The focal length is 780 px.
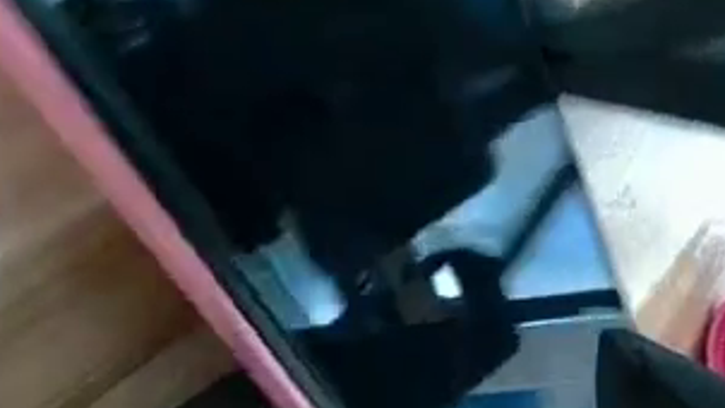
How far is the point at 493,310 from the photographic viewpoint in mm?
101

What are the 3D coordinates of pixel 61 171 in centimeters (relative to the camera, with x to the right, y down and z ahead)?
(-2.9, -0.3, 7.8)

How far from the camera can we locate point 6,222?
0.075 metres

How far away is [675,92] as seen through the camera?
11.5 cm

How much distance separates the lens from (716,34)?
0.354 ft

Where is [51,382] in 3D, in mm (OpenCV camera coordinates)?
(-31, 18, 79)

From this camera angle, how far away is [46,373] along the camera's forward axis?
0.079 m

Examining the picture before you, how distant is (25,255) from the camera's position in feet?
0.250

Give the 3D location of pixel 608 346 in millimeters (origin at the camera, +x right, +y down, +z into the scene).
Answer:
(32, 18, 98)

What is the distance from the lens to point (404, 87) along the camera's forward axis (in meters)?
0.089

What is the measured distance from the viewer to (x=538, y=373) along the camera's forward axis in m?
0.107

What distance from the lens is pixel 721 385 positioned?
84 millimetres
